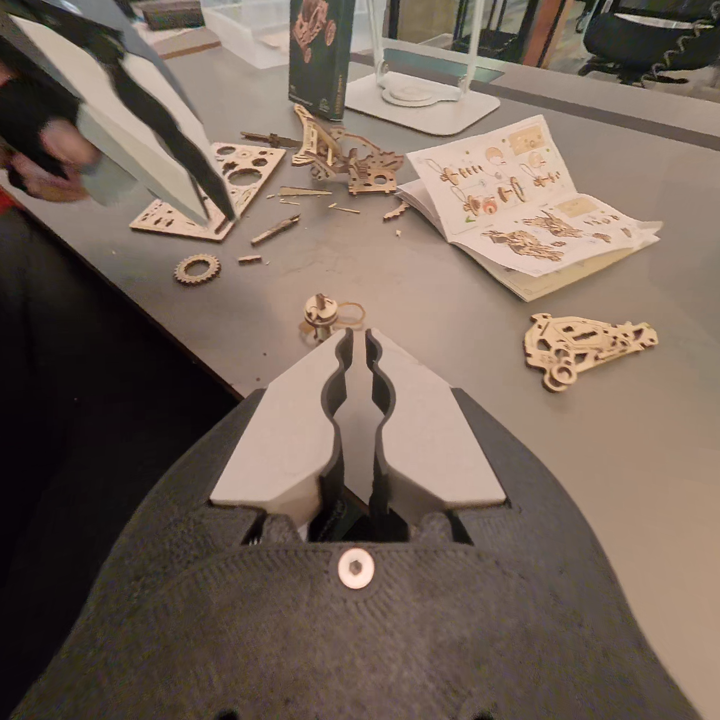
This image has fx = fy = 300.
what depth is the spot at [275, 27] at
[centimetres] I'd say 50.4 cm.
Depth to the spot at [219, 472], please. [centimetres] Estimated at 6.9 cm.
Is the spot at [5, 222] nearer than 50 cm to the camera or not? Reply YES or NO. YES
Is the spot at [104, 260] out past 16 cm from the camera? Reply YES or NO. YES
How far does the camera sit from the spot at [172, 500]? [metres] Looks like 0.063 m.
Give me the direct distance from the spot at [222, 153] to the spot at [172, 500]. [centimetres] That's roughly 41.1 cm.
